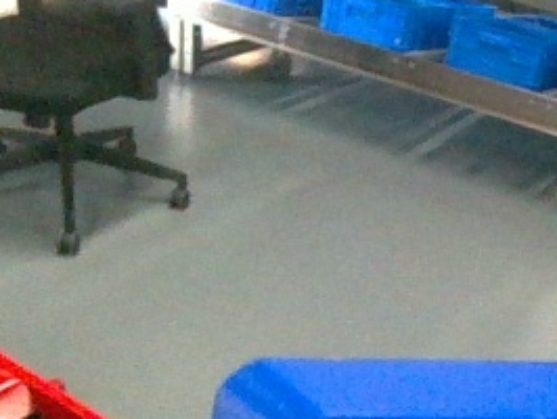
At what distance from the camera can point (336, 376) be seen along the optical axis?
73mm

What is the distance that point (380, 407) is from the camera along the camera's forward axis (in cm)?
6.7

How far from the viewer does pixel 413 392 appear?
0.226 ft

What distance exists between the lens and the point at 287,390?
7.1 centimetres

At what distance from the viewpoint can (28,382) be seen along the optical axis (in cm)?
54.1
